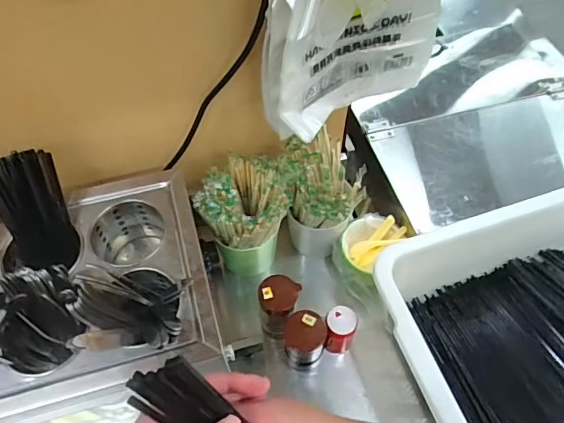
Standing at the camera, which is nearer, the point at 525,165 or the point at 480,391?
the point at 480,391

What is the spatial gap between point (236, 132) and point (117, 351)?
37.1 cm

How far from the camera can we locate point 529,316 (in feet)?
2.525

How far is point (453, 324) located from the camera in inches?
29.71

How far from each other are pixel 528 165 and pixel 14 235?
964 millimetres

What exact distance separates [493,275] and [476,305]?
0.209ft

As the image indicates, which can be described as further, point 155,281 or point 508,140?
point 508,140

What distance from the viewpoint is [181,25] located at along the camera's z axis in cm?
62.6

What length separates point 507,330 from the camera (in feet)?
2.474

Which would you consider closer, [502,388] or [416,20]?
[416,20]

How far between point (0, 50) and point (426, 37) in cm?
54.7

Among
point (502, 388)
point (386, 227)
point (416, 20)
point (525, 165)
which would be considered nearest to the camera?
point (416, 20)

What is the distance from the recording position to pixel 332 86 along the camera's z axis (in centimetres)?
68.9

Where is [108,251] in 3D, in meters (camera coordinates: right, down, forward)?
(-0.259, 0.059, 0.710)

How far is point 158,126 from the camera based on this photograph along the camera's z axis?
27.75 inches

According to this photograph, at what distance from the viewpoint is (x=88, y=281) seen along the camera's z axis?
22.93 inches

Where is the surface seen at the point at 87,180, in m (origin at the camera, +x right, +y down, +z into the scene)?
(-0.293, -0.047, 0.716)

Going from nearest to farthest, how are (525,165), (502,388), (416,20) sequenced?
(416,20), (502,388), (525,165)

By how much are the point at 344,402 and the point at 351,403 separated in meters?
0.013

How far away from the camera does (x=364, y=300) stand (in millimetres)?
805

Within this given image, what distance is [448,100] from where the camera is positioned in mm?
929

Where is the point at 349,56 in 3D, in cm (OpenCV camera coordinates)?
(9.4, -21.6, 66.1)

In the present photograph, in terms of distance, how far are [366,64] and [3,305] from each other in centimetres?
55.9
